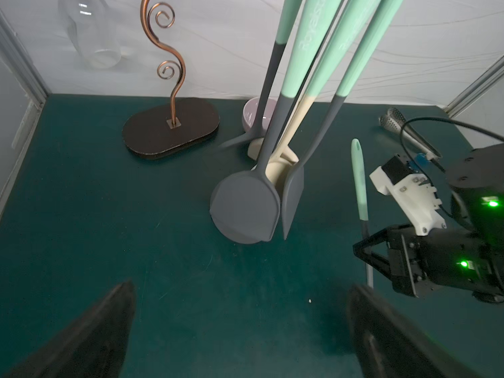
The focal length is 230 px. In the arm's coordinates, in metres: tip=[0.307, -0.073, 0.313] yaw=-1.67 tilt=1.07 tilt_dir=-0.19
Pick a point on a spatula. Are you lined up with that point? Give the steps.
Spatula: at (371, 40)
Going straight down, the gripper lands at: (210, 324)
Error right in the image ≈ 0.085 m
Error up in the image ≈ 0.143 m
Image right, in the arm's axes = (cos(yaw), sin(yaw)) = (cos(-1.67), sin(-1.67)) = (-0.099, -0.995)
Image up, in the arm's axes = (-sin(yaw), cos(yaw)) = (0.995, -0.099)
Move = error right × image right + error up × image up = 0.085 × (-0.099, -0.995) + 0.143 × (0.995, -0.099) = (0.134, -0.099) m
Goal = tip + move = (0.307, -0.073) + (0.134, -0.099) = (0.441, -0.172) m
Length of the move = √(0.134² + (-0.099)²) = 0.167 m
Lined up (within 0.02 m)? 0.167 ≥ 0.02, so no
